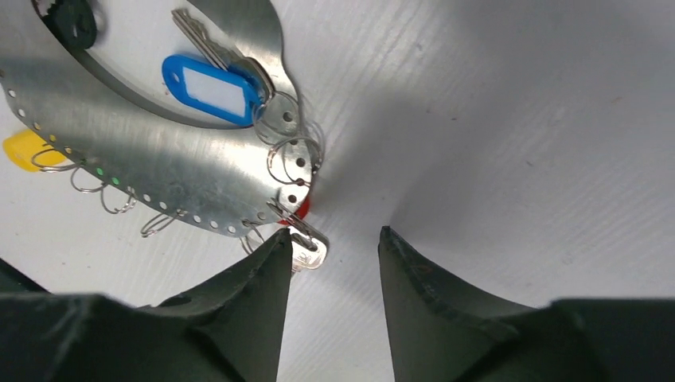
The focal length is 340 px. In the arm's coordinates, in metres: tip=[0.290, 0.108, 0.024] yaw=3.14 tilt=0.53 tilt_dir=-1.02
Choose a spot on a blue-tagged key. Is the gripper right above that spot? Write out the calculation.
Blue-tagged key: pixel (214, 91)
Going straight down, the gripper lands at: (341, 224)
Gap right in the picture ~ -0.055 m
Gap up in the picture ~ 0.058 m
Picture right, in the arm's axes = (cos(yaw), sin(yaw)) = (cos(3.14), sin(3.14)) = (-1.000, 0.002)
Picture up, in the arm's axes = (-sin(yaw), cos(yaw)) = (-0.002, -1.000)
Move = gap right * picture right + gap up * picture up = -0.055 * (-1.000, 0.002) + 0.058 * (-0.002, -1.000) = (0.055, -0.058) m
New position = tip + move = (0.290, 0.108) + (0.055, -0.058) = (0.345, 0.050) m
Length of the move = sqrt(0.055**2 + (-0.058)**2) = 0.080 m
Lined up (within 0.02 m)? 0.080 >= 0.02, so no
